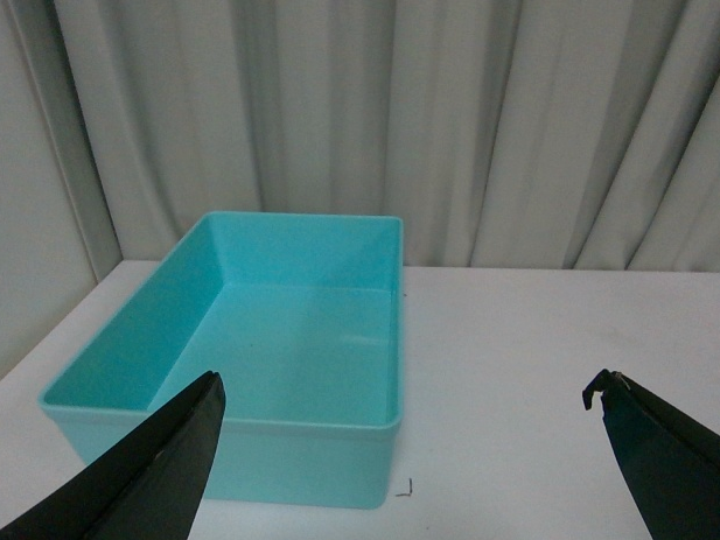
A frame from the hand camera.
Depth reading at the surface at (596, 134)?
(1) 306 millimetres (2) 524 millimetres (3) 898 millimetres (4) 1539 millimetres
2
Depth reading at the surface at (392, 527)?
(1) 164 millimetres (2) 333 millimetres (3) 676 millimetres (4) 1373 millimetres
2
Depth reading at the surface at (427, 341)?
(1) 518 millimetres (2) 331 millimetres
1
Depth reading at the surface at (573, 189)?
(1) 557 millimetres (2) 371 millimetres
1
Depth reading at the surface at (294, 36)?
(1) 480 millimetres (2) 240 millimetres (3) 962 millimetres (4) 120 millimetres
1
Depth reading at the surface at (547, 232)?
(1) 586 millimetres (2) 1658 millimetres (3) 1173 millimetres (4) 829 millimetres
1
